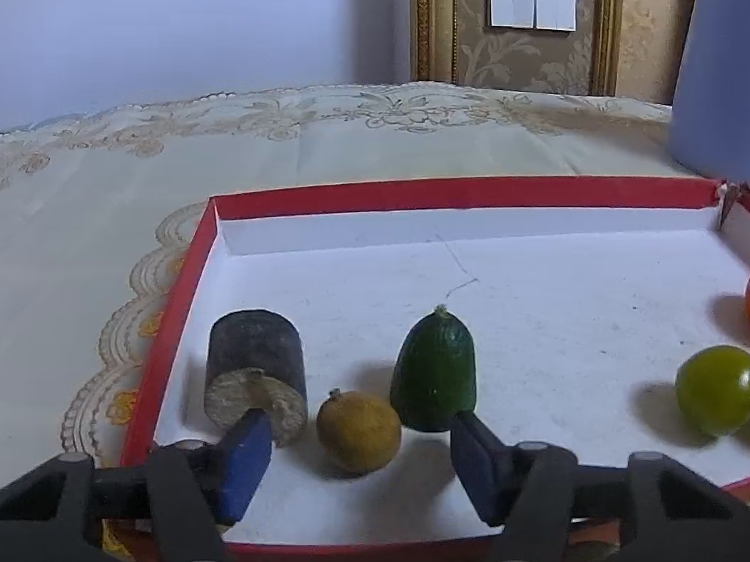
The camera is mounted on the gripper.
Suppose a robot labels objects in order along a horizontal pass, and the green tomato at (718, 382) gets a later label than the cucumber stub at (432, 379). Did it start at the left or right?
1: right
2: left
2: left
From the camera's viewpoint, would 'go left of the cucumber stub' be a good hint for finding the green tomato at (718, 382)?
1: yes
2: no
2: no
